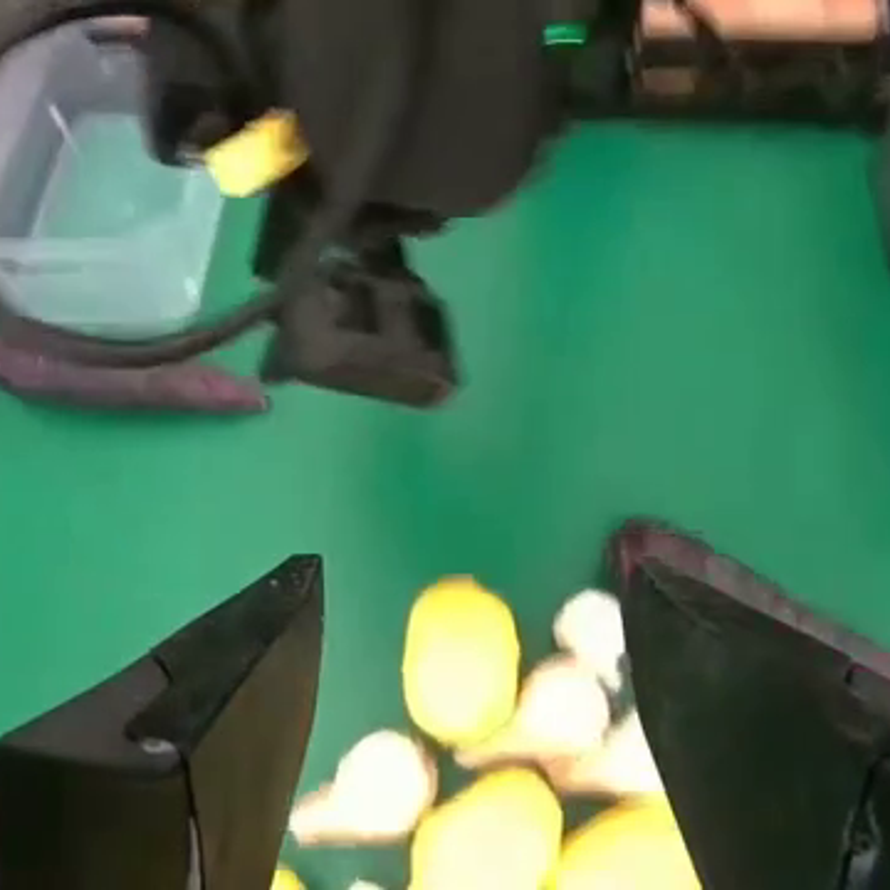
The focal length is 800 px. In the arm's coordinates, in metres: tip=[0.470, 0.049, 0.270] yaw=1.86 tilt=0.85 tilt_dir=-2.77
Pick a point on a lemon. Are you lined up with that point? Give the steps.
Lemon: pixel (461, 653)
Spot straight below the gripper: (492, 788)
Gap right in the image ≈ -0.010 m
Gap up in the image ≈ 0.053 m
Image right, in the arm's axes = (cos(yaw), sin(yaw)) = (cos(1.86), sin(1.86)) = (-0.285, 0.958)
Image up, in the arm's axes = (-sin(yaw), cos(yaw)) = (-0.958, -0.285)
Move = gap right × image right + gap up × image up = -0.010 × (-0.285, 0.958) + 0.053 × (-0.958, -0.285) = (-0.048, -0.025) m
Target = tip + move = (0.470, 0.049) + (-0.048, -0.025) = (0.422, 0.024) m
Distance to move = √((-0.048)² + (-0.025)²) = 0.054 m
Lined up (within 0.02 m)? 0.054 ≥ 0.02, so no
